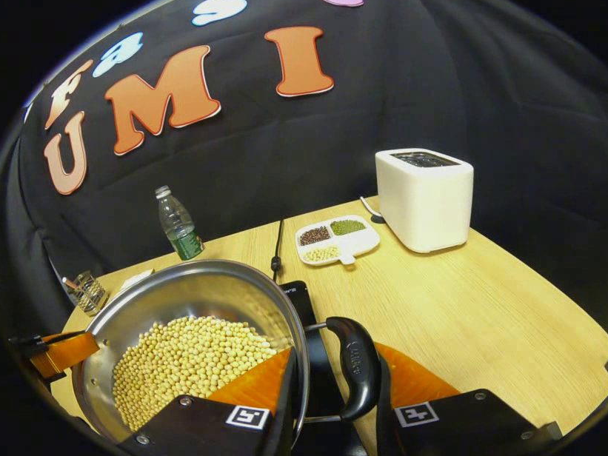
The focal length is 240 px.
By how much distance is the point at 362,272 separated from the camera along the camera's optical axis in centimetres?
35.8

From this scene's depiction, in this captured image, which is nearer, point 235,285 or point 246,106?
point 235,285

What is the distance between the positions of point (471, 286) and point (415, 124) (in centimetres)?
56.8

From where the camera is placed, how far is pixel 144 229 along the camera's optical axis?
65.1cm

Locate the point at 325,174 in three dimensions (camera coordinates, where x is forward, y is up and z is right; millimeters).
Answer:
(644, 170, 57)

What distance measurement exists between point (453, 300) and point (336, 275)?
18.6 centimetres

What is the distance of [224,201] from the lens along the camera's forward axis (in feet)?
2.124

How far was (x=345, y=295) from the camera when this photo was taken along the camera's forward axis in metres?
0.321

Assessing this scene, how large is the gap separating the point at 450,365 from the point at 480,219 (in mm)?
753

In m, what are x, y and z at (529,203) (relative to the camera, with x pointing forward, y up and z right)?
(0.482, 0.110, 0.703)

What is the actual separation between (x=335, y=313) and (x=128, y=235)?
2.474 feet

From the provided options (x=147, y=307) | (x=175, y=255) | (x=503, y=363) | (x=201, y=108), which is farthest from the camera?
(x=175, y=255)

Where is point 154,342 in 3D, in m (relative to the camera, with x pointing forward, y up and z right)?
(0.231, -0.164, -0.206)

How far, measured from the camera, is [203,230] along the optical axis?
0.678 metres

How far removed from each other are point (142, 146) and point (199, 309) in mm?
587

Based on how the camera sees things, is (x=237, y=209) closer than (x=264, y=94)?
No

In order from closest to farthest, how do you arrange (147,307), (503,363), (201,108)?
(503,363) < (147,307) < (201,108)

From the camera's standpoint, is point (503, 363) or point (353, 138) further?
point (353, 138)

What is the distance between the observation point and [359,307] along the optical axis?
29.3 centimetres

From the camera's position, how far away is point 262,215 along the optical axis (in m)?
0.680

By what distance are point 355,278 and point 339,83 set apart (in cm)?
56.9

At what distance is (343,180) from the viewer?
2.158 feet

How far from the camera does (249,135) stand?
574 millimetres
